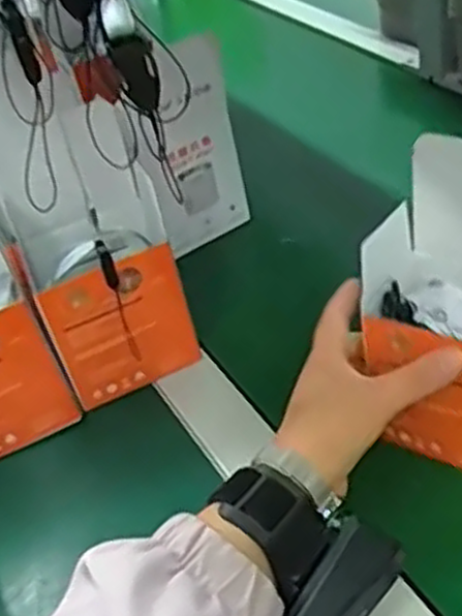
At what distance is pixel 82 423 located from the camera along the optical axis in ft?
1.754

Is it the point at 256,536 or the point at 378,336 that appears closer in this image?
the point at 256,536

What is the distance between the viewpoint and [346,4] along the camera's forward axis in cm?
119.4

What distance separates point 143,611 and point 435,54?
685mm

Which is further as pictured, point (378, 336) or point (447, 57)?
point (447, 57)

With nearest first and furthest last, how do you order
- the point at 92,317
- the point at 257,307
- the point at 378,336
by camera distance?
the point at 378,336, the point at 92,317, the point at 257,307

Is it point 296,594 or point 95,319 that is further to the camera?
point 95,319

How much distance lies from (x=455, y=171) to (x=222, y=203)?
29.3 centimetres

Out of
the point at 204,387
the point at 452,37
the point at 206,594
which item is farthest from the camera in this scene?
the point at 452,37

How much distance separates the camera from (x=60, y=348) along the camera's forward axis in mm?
505

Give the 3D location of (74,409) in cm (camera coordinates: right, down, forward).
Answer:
(-10.0, 6.5, 52.6)

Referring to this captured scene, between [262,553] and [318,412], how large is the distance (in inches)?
3.07

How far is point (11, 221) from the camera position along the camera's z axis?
0.503 metres

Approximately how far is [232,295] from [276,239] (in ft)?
0.201

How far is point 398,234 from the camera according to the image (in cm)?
42.9

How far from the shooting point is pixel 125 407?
0.544m

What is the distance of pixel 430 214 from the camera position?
43.0cm

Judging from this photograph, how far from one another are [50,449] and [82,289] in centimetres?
11.5

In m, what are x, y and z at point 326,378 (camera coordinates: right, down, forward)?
(0.051, 0.038, 0.422)

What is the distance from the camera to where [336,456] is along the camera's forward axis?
401 mm

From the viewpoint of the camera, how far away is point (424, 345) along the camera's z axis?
41.1cm

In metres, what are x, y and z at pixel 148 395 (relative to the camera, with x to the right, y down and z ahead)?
(-0.055, 0.059, 0.547)

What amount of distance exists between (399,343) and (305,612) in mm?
144
